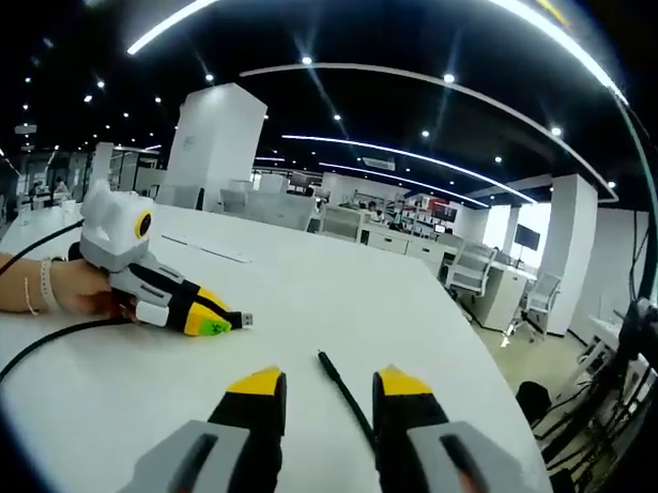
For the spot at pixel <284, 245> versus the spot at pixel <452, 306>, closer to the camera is the spot at pixel <452, 306>.
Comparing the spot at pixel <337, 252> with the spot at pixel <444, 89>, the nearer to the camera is the spot at pixel <337, 252>.
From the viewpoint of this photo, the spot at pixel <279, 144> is 528.7 cm away.
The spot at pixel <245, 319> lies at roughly 20.9 cm from the camera.
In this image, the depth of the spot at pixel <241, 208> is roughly 253.1 cm.
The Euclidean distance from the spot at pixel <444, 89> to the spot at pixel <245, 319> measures 341.9 cm.
